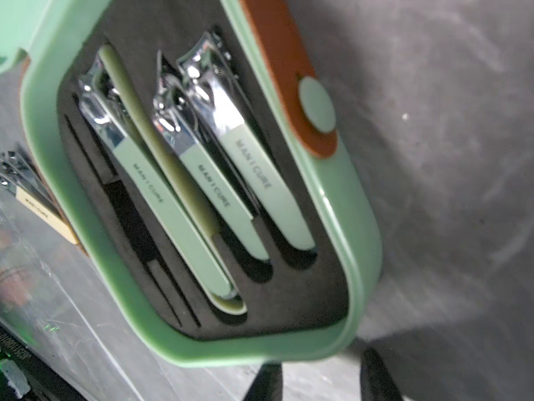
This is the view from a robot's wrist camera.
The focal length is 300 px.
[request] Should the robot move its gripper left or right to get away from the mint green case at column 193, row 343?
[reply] Right.
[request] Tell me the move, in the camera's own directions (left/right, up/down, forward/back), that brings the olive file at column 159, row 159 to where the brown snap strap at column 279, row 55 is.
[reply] Right: 0.036 m; up: 0.018 m; back: 0.022 m.
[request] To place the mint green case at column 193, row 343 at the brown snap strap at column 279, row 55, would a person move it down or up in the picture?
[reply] Up.
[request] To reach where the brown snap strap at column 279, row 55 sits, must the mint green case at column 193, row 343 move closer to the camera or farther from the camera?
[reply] Closer.
